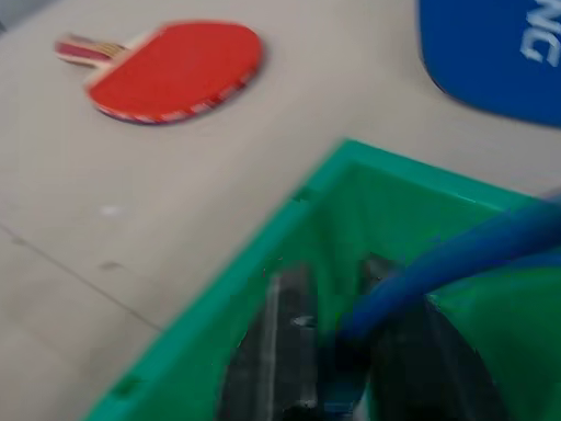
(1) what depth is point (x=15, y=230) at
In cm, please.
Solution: 31.7 centimetres
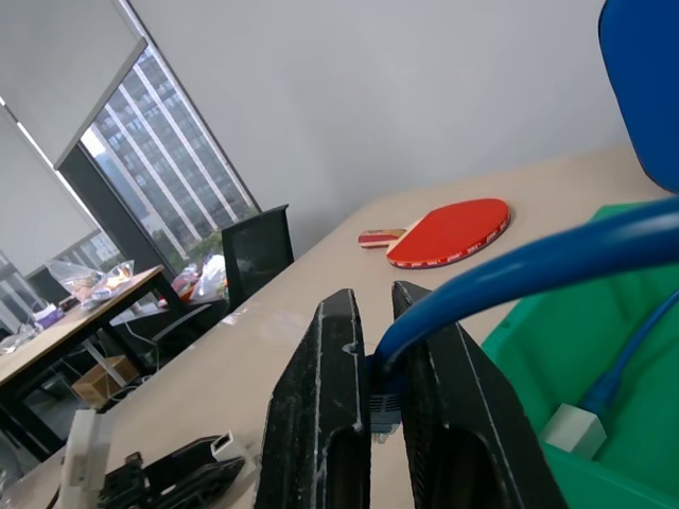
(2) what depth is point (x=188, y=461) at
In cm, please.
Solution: 33.3 centimetres
